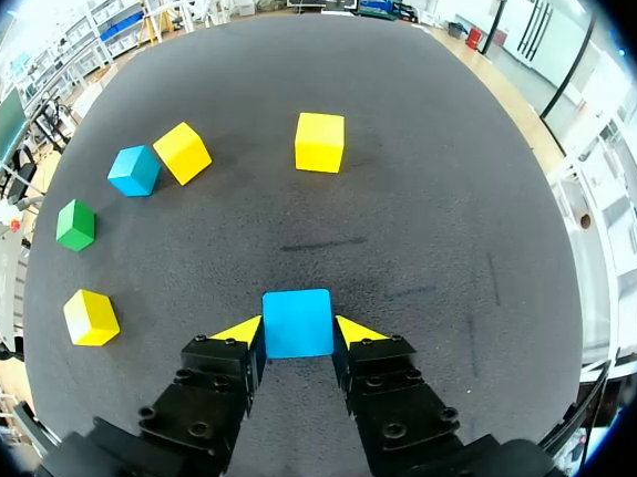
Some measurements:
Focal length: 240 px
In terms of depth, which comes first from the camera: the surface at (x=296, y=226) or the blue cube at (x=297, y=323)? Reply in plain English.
The nearer to the camera, of the surface at (x=296, y=226) and the blue cube at (x=297, y=323), is the blue cube at (x=297, y=323).

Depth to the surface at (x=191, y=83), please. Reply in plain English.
Seen from the camera, the surface at (x=191, y=83) lies at a depth of 205 millimeters.

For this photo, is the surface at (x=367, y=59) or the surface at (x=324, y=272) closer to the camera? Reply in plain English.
Of the two, the surface at (x=367, y=59) and the surface at (x=324, y=272), the one nearest the camera is the surface at (x=324, y=272).

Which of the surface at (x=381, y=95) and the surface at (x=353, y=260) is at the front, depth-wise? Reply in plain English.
The surface at (x=381, y=95) and the surface at (x=353, y=260) differ in depth, and the closer of them is the surface at (x=353, y=260).

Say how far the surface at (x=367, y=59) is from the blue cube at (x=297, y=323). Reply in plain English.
The Euclidean distance from the surface at (x=367, y=59) to the blue cube at (x=297, y=323) measures 309 millimeters.

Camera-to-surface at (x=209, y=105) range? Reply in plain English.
In this image, the depth of the surface at (x=209, y=105) is roughly 187 millimeters.

